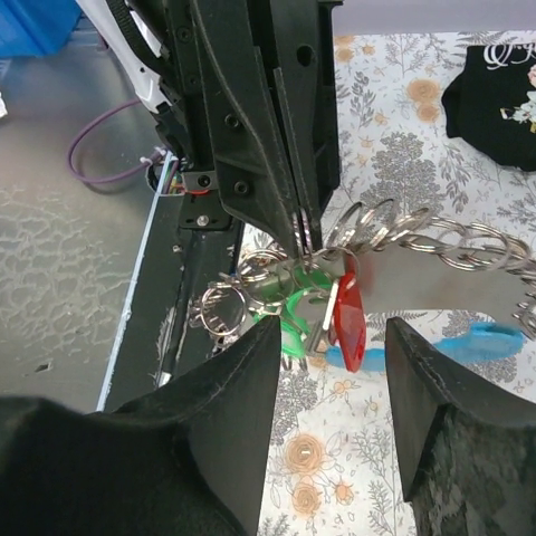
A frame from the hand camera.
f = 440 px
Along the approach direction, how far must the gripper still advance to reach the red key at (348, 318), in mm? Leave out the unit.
5
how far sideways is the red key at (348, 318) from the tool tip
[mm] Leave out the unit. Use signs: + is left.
-6
